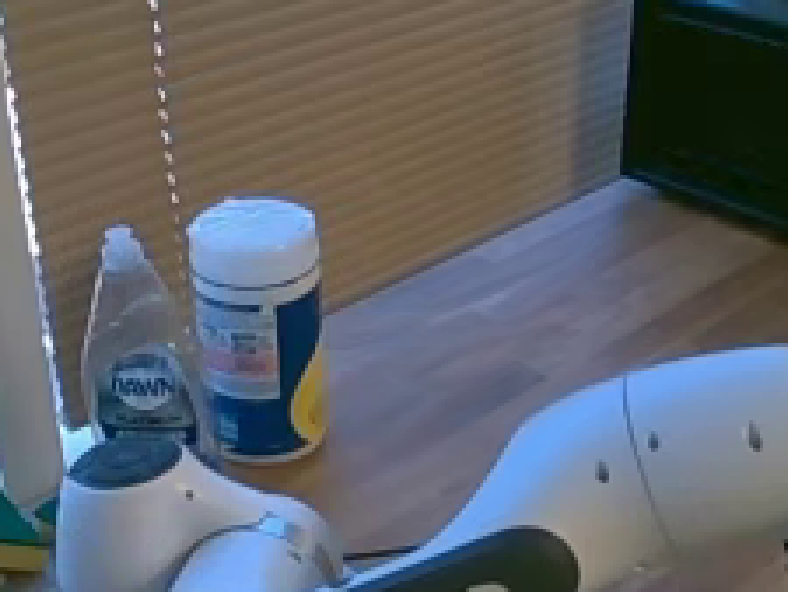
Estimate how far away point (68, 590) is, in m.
0.876
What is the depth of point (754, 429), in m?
0.736
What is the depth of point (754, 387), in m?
0.746
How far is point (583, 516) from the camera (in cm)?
75.5
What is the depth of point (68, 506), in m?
0.854
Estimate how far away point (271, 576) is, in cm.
82.0
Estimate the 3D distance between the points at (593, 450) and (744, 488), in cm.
8.1
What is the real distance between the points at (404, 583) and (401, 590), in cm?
0.4
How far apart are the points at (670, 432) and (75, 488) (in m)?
0.356
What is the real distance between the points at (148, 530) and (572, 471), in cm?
26.0
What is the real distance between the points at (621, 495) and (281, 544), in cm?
21.3
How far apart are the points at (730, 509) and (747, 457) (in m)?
0.031
